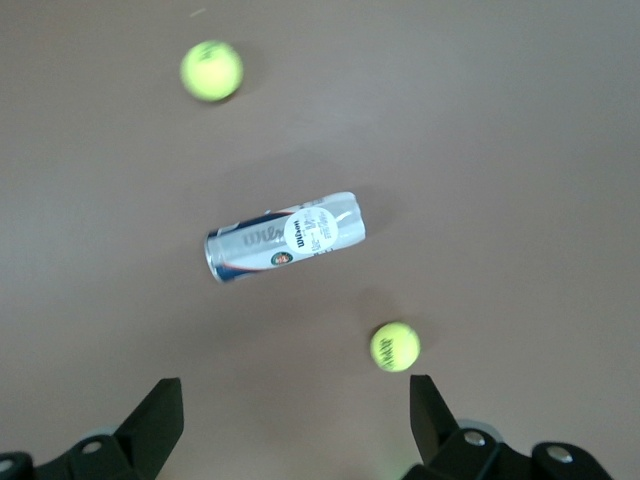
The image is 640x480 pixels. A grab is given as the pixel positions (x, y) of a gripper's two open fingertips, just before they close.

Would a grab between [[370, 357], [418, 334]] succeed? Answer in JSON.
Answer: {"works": true}

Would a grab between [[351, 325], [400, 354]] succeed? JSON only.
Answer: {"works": false, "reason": "finger_hits_object"}

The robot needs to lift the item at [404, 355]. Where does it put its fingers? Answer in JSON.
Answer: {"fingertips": [[366, 355], [420, 332]]}

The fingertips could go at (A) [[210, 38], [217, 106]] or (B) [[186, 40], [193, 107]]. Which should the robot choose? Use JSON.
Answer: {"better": "A", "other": "slips"}

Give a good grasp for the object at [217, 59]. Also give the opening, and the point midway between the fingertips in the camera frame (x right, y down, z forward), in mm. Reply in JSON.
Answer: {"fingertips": [[192, 99], [236, 46]], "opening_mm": 90, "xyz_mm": [-142, -220, 502]}

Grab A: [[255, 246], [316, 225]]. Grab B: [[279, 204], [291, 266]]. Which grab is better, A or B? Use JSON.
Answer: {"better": "B", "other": "too_narrow"}

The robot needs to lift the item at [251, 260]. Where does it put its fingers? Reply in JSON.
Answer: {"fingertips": [[276, 204], [295, 266]]}

